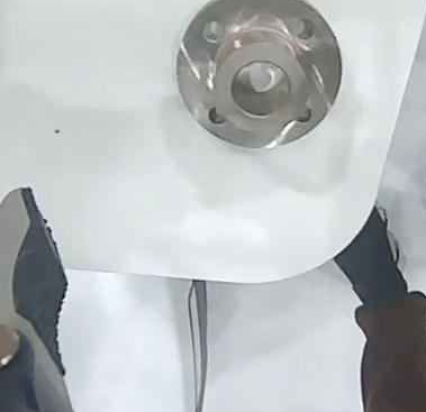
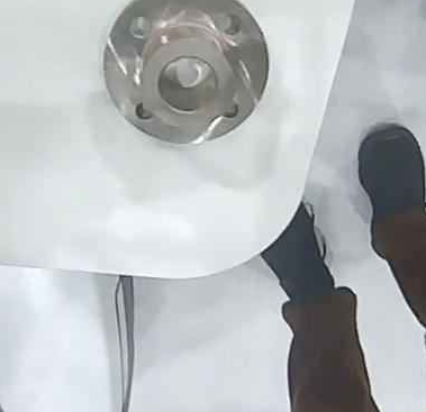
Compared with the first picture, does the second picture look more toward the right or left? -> right
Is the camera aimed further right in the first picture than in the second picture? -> no
